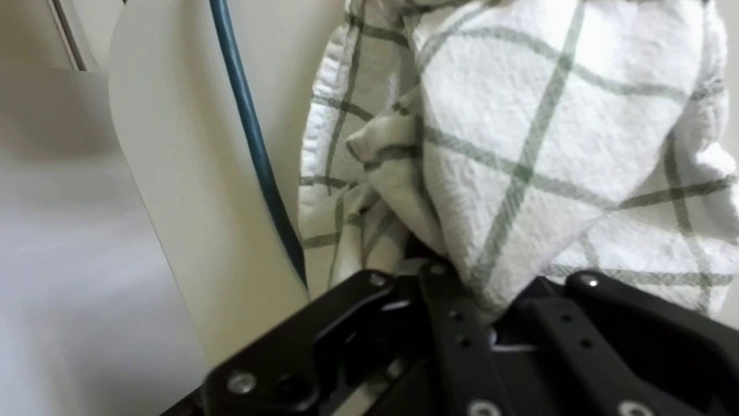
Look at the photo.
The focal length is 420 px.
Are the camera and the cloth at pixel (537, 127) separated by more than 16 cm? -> no
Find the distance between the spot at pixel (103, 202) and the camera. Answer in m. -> Around 0.752 m.
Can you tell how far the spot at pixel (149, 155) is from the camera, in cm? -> 27.5 cm from the camera.
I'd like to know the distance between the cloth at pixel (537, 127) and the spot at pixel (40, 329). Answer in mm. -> It's about 744 mm.
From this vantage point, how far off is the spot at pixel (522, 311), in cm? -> Its depth is about 10.4 cm.
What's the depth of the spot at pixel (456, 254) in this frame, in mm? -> It's roughly 120 mm from the lens.
